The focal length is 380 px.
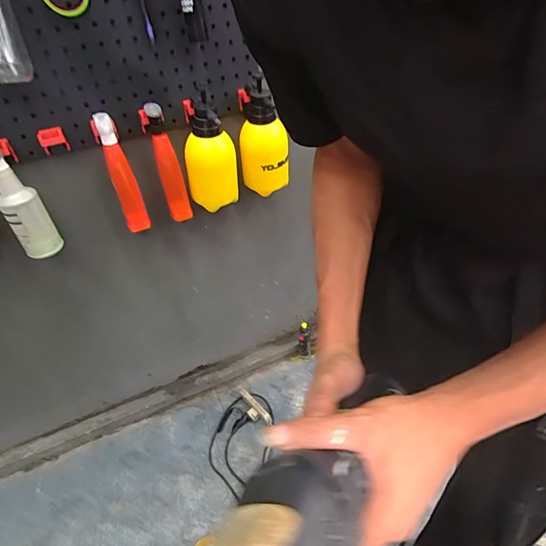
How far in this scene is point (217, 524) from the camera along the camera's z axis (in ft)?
3.428

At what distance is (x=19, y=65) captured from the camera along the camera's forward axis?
74.5cm

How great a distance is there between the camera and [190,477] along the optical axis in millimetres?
1152

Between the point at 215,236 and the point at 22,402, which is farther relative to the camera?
the point at 22,402

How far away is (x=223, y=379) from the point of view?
1.407 metres

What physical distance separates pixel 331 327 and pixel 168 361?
107.8 cm

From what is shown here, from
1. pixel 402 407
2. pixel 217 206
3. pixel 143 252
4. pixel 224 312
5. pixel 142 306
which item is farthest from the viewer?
pixel 224 312

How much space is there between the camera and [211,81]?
95.7 centimetres

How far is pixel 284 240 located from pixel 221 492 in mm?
784

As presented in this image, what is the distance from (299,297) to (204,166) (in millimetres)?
663

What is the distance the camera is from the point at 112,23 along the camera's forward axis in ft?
2.704

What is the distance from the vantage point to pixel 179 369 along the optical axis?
1.374 meters

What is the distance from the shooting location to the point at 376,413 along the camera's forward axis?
0.278 m

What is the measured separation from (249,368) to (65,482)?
0.670 m

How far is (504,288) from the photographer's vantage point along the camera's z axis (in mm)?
360

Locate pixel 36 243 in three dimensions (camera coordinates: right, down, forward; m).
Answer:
(-0.554, -0.070, 0.894)

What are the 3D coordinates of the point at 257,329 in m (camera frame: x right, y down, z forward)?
(-0.059, 0.214, 1.453)

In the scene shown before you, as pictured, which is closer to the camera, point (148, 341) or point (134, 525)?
point (134, 525)

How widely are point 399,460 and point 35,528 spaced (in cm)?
124.3

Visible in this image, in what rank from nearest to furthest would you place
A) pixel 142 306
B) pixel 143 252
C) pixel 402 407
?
pixel 402 407
pixel 143 252
pixel 142 306

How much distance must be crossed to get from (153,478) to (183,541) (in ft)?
0.686

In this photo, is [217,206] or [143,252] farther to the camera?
[143,252]

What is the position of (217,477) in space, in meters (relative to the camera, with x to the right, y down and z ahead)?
(-0.168, 0.617, 1.150)
